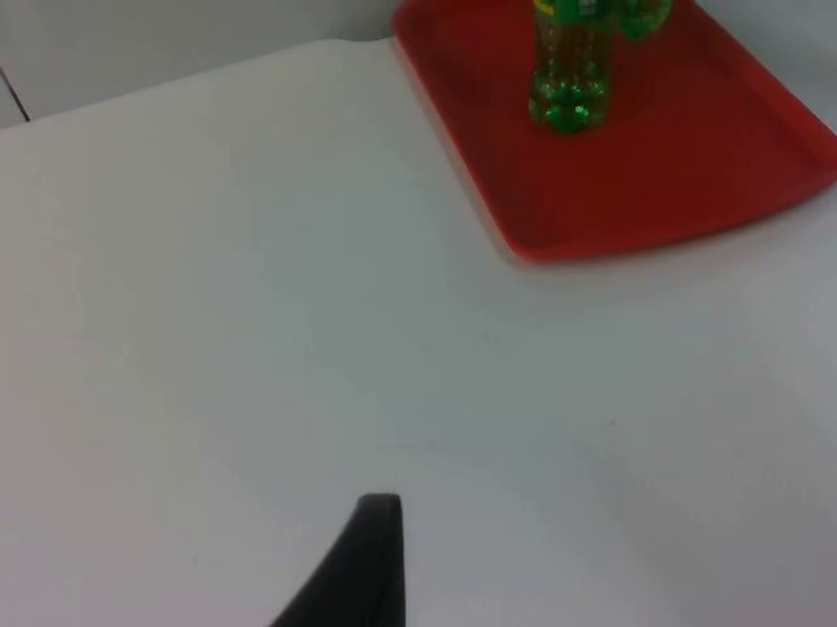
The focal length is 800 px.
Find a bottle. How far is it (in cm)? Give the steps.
Location: (573, 29)
Opposite edges: (537, 64), (609, 67)
Size in pixels = sqrt((609 - 537)**2 + (67 - 64)**2) = 72 px
Physical size ~ 5.3 cm
Depth = focal length * physical size / size in pixels = 800 * 5.3 / 72 = 58.9 cm
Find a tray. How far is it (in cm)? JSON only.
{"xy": [704, 149], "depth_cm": 60.1}
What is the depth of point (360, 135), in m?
0.647
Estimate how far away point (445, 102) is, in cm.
65.0
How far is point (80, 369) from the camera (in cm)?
51.1
